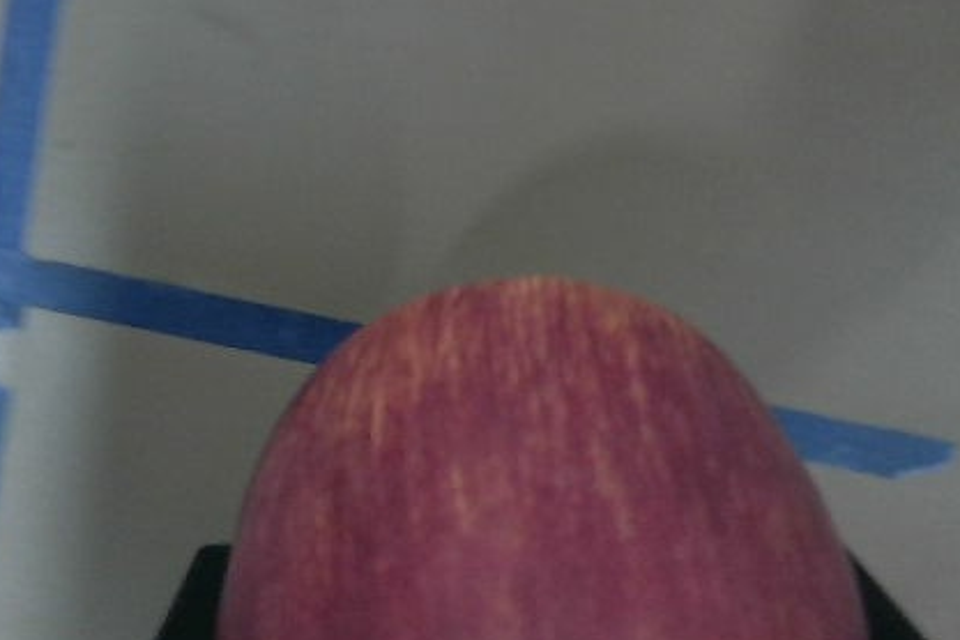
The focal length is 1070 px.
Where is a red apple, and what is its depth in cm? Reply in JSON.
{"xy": [530, 521], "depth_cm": 11.0}
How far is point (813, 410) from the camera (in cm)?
20.3
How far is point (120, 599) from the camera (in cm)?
21.6
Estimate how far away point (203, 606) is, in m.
0.132
